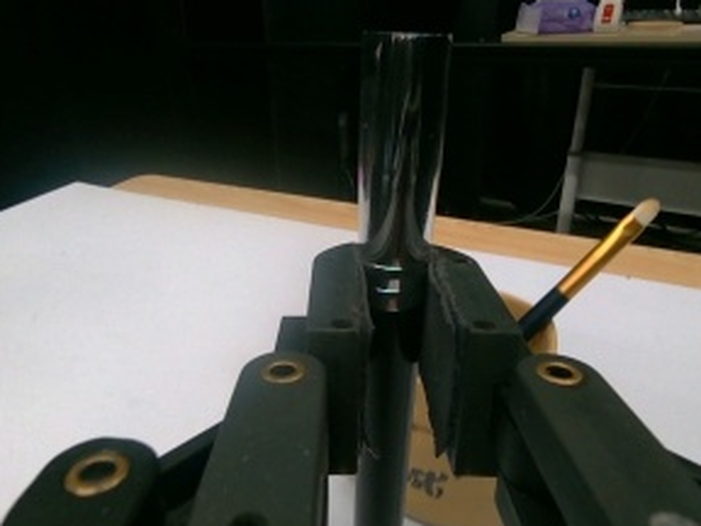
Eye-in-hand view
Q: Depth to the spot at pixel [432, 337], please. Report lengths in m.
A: Roughly 0.087 m.
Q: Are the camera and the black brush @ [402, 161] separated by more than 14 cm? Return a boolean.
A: False
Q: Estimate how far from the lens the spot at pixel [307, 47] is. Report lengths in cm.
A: Roughly 121.8 cm.
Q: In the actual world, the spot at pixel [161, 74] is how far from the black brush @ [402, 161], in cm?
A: Roughly 157.0 cm.
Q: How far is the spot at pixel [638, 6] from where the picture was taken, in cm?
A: Roughly 148.1 cm.
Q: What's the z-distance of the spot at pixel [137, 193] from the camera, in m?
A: Roughly 0.641 m.
